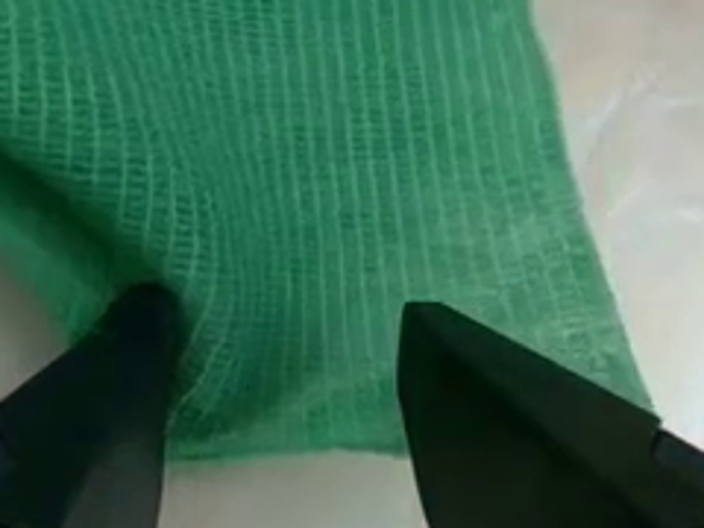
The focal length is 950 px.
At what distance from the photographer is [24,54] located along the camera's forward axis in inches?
3.92

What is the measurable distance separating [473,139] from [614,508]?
0.229 ft

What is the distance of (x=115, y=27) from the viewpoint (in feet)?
0.352

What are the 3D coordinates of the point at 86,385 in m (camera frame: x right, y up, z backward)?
(-0.023, -0.010, -0.080)

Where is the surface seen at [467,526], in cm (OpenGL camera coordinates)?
(1.0, -2.3, -9.0)

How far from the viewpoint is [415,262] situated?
124mm

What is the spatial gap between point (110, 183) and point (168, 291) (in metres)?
0.015

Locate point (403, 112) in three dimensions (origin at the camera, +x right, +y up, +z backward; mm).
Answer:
(6, 20, -125)

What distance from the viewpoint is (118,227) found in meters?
0.103

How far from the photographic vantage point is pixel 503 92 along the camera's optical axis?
0.431 feet

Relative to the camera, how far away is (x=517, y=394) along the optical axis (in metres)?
0.083

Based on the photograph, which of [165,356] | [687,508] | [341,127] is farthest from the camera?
[341,127]

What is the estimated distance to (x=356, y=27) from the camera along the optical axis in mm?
123

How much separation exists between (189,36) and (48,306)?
0.037 meters

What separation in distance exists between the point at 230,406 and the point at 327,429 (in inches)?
0.51

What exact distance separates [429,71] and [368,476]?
0.053 m

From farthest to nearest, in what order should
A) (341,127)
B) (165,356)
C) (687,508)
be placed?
(341,127), (165,356), (687,508)

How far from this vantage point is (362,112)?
123mm

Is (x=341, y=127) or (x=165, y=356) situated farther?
(x=341, y=127)

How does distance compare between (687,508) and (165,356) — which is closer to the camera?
(687,508)

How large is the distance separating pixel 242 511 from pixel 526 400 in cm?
4.8

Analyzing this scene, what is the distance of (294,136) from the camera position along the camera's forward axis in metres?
0.119
